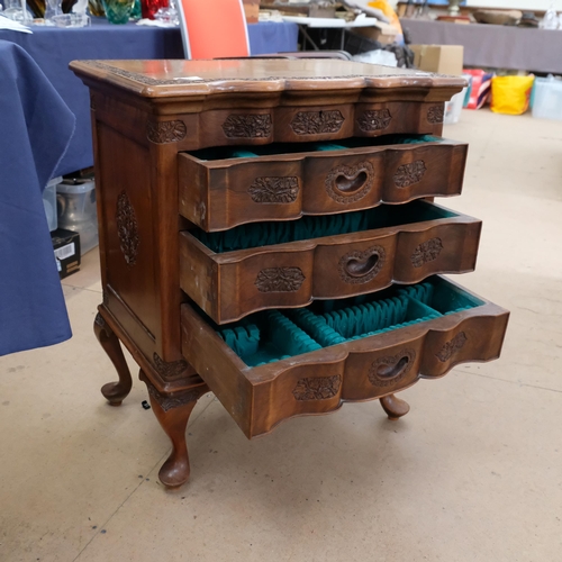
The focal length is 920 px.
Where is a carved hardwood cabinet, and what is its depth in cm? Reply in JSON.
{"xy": [280, 237], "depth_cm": 150.0}
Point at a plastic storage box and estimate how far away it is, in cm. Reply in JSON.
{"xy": [79, 210], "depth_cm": 251.2}
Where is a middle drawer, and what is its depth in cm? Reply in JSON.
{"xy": [322, 257], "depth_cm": 135.7}
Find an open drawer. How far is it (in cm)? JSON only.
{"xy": [340, 351], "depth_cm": 132.8}
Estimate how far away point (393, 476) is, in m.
1.610
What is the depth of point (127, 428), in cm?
169.8
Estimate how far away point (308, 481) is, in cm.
158.5
